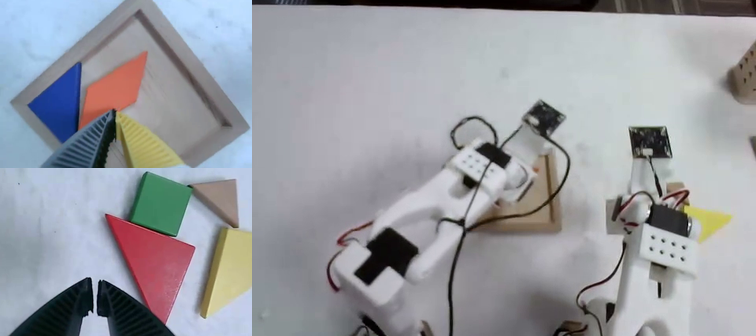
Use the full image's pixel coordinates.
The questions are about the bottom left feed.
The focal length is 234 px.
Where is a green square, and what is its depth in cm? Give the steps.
Location: (161, 203)
Opposite edges: (151, 229), (168, 179)
Apparent size = √((168 - 151)² + (229 - 179)²) = 53 px
Physical size ≈ 3.6 cm
Depth = focal length · physical size / apparent size = 234 · 3.6 / 53 = 15.9 cm
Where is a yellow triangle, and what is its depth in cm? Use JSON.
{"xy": [236, 264], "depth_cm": 17.4}
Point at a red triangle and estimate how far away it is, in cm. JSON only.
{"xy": [155, 260], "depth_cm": 16.5}
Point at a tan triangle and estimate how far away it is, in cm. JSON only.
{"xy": [220, 195], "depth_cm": 16.7}
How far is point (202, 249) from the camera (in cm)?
17.9
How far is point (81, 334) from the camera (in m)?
0.17
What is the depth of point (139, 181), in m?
0.17
